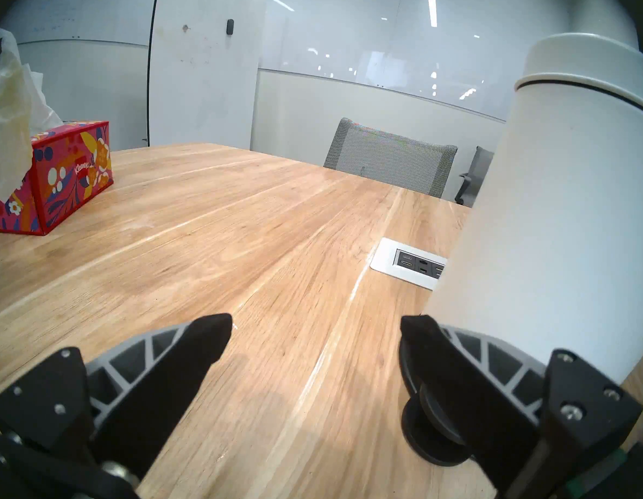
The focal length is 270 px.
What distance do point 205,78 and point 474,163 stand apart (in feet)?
7.56

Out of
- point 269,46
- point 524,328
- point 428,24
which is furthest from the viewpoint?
point 269,46

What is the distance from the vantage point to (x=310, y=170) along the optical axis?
84.7cm

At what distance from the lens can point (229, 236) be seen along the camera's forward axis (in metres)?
0.37

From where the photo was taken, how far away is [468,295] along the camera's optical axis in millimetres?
164

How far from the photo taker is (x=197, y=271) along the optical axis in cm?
28.6

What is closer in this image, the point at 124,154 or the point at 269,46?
the point at 124,154

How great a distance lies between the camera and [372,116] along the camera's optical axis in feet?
7.75

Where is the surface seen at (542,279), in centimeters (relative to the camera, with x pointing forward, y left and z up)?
(11.9, -11.0, -1.5)

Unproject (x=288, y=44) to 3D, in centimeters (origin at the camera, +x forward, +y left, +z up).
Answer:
(236.2, 32.0, 201.8)

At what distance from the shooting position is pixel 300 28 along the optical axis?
7.423 feet

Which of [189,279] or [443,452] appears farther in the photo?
[189,279]

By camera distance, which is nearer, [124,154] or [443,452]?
[443,452]

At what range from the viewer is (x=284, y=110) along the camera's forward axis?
104.07 inches

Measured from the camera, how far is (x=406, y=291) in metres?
0.34

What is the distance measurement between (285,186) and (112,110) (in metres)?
1.85

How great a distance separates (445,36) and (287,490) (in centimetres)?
280.7

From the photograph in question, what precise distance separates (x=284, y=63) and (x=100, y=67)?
5.507 ft

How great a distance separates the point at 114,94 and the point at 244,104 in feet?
3.90

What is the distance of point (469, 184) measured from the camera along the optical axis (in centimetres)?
209.2

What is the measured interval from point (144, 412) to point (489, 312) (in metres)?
0.17

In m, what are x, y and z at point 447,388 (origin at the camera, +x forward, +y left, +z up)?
(0.076, -0.039, -0.043)

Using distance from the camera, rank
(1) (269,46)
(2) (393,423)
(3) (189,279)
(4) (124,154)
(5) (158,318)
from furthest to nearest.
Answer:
1. (1) (269,46)
2. (4) (124,154)
3. (3) (189,279)
4. (5) (158,318)
5. (2) (393,423)
